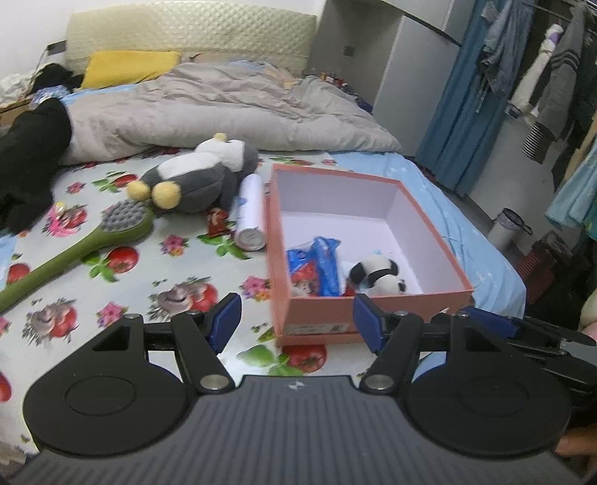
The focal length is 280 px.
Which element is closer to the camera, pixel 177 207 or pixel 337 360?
pixel 337 360

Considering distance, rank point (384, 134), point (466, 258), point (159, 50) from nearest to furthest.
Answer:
point (466, 258) → point (384, 134) → point (159, 50)

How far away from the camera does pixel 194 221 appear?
55.7 cm

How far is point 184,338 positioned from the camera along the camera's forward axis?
8.0cm

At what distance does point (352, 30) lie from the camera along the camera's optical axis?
5.909 feet

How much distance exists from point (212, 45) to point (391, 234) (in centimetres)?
176.8

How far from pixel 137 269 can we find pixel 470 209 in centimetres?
251.1

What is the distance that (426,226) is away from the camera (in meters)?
0.526

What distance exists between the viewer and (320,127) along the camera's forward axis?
0.919 metres

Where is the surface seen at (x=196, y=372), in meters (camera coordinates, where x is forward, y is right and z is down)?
(0.063, -0.026, 0.036)

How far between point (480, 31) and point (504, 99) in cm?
66.6

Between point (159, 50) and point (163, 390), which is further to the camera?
point (159, 50)

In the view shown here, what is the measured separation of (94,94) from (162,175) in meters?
1.068

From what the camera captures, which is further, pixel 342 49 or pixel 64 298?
pixel 342 49

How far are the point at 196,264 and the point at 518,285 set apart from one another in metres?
0.883

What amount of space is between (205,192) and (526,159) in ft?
7.636

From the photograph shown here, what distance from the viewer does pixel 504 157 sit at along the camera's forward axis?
180.6 centimetres

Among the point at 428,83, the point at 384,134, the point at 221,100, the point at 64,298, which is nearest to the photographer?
the point at 64,298

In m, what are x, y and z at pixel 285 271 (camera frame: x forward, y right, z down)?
(0.352, -0.016, 0.047)

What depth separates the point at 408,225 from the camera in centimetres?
59.4

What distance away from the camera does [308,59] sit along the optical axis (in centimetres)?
188.8

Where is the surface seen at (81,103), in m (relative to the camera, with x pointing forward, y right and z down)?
(0.866, -0.972, -0.587)

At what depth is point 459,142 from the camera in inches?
79.31
